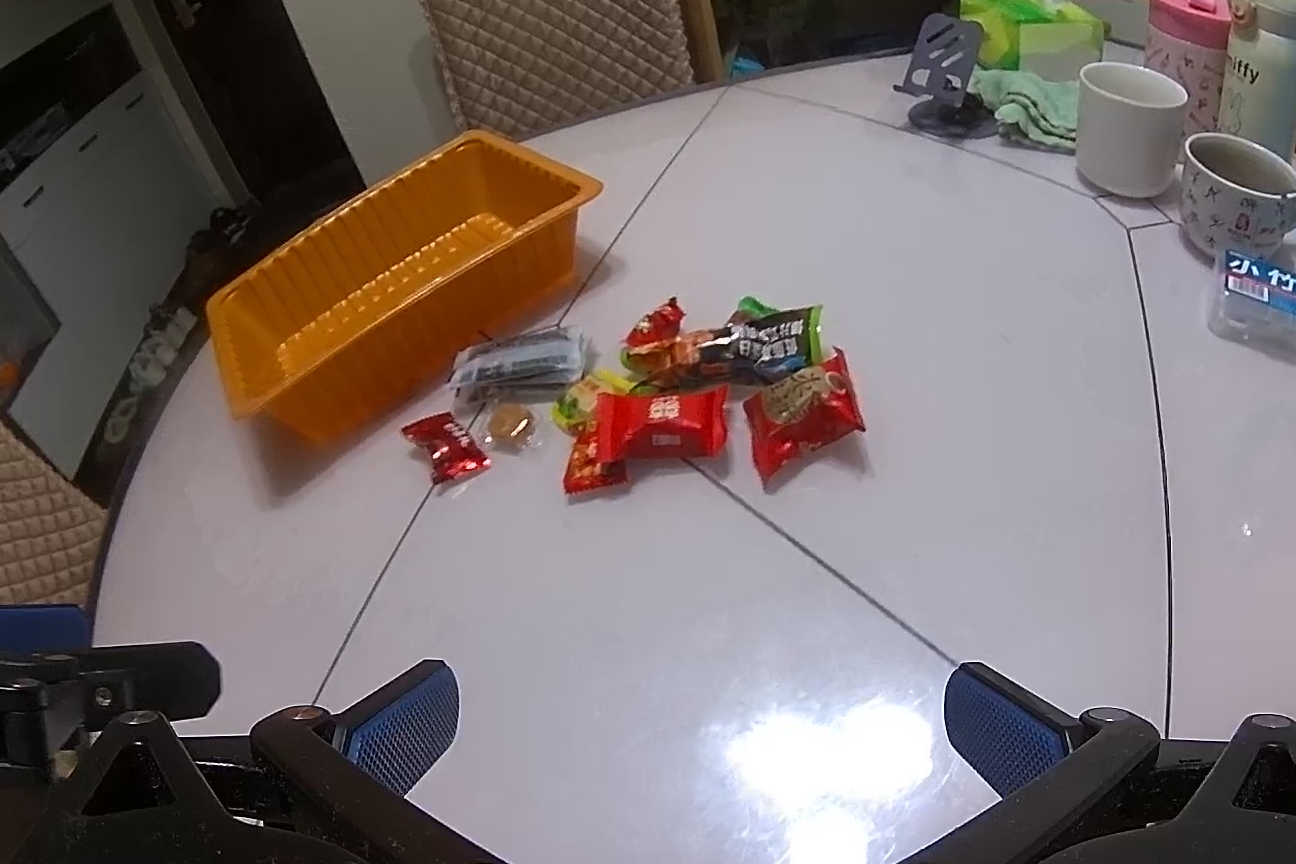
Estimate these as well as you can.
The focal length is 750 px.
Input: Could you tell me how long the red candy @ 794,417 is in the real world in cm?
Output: 5.7 cm
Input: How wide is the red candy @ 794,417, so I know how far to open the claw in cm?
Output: 3.7 cm
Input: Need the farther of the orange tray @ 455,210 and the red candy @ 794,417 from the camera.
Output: the orange tray
